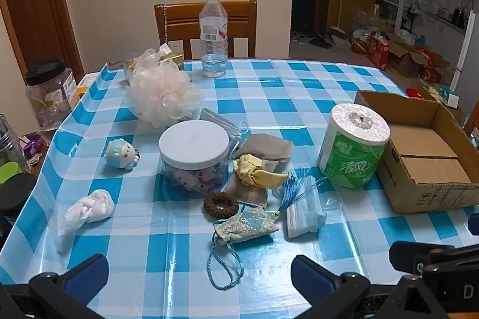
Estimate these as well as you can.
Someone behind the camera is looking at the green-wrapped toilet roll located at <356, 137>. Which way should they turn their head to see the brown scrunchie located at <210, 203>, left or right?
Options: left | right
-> left
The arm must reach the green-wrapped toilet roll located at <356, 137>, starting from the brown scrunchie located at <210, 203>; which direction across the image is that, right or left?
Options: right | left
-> right
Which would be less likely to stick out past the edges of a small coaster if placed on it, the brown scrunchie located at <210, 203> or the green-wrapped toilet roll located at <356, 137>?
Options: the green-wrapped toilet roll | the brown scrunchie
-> the brown scrunchie
